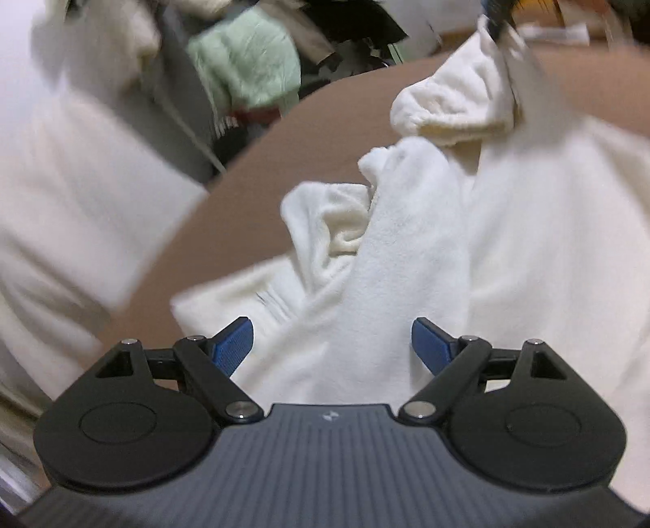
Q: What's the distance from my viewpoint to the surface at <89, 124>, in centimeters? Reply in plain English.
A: Relative to the camera, the surface at <89, 124> sits at a depth of 62.4 centimeters.
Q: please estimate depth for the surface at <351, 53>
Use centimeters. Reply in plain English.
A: The range from the camera to the surface at <351, 53> is 117.3 centimeters.
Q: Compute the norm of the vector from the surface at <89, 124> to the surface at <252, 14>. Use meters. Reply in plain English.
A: The real-world distance between the surface at <89, 124> and the surface at <252, 14> is approximately 0.703 meters.
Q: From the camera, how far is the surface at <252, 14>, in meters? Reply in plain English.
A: From the lens, the surface at <252, 14> is about 0.828 meters away.
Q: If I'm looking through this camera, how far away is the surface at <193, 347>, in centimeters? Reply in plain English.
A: From where the picture was taken, the surface at <193, 347> is about 9.3 centimeters away.
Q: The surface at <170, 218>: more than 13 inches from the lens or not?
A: yes
